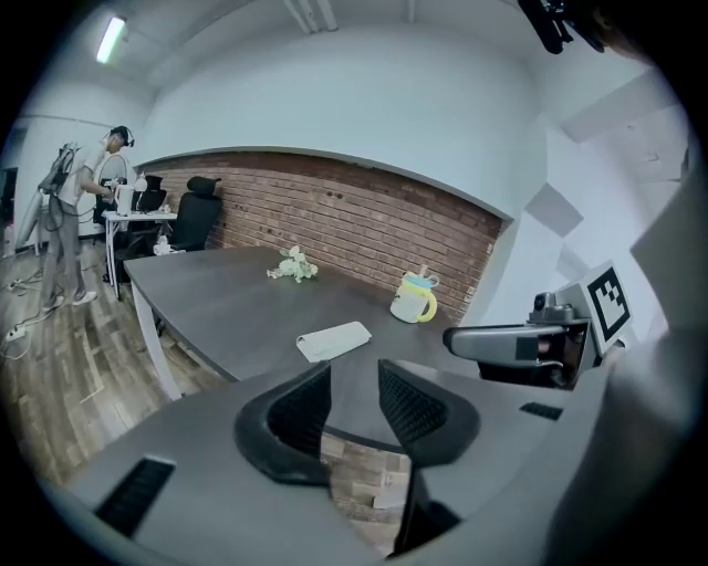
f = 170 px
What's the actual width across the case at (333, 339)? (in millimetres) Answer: Maybe 62 mm.
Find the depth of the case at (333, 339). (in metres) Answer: Around 0.323 m.
